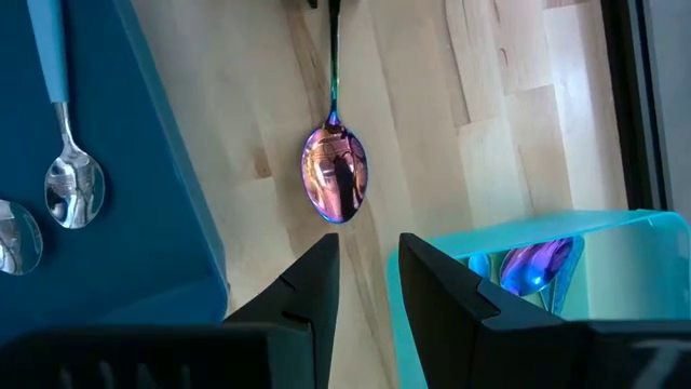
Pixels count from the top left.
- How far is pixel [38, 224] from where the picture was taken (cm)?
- 19.8 cm
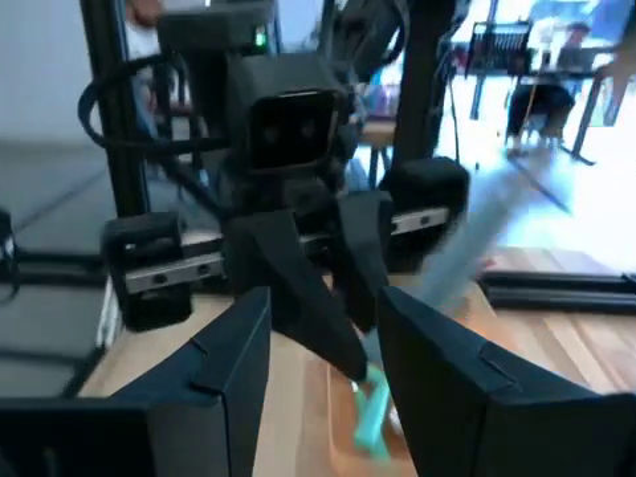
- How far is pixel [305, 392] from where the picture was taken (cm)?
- 44.8 cm
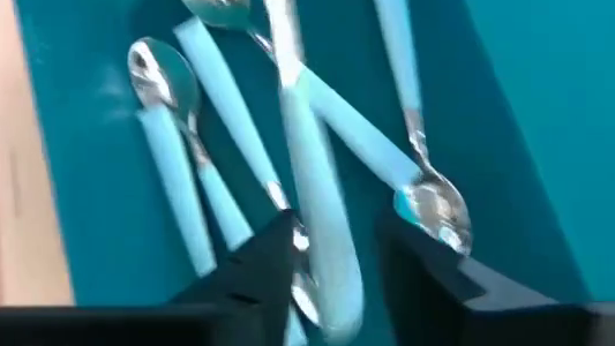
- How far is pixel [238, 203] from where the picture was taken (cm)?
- 17.4 cm
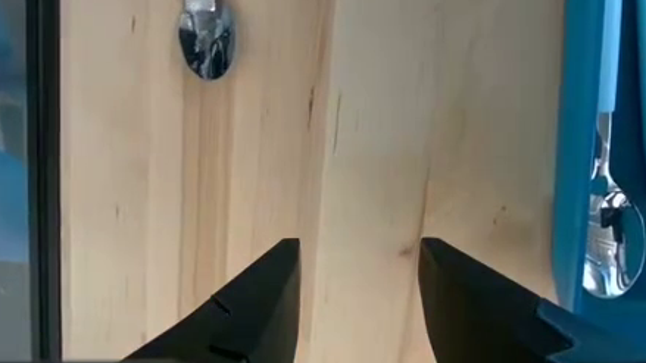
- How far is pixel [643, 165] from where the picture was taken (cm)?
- 17.4 cm
